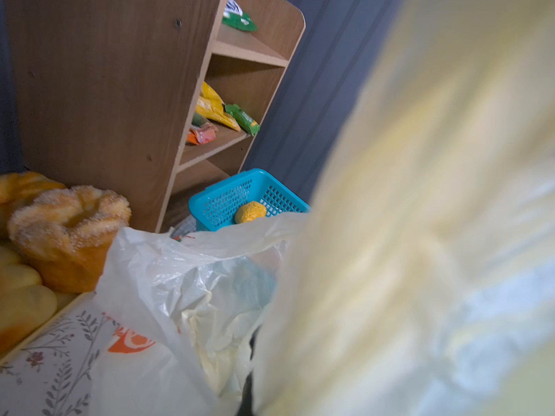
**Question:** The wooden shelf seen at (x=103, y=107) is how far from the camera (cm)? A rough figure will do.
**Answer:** The wooden shelf seen at (x=103, y=107) is at a depth of 30 centimetres.

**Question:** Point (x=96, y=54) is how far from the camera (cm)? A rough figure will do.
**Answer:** Point (x=96, y=54) is at a depth of 27 centimetres.

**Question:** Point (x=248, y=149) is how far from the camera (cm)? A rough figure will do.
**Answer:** Point (x=248, y=149) is at a depth of 60 centimetres.

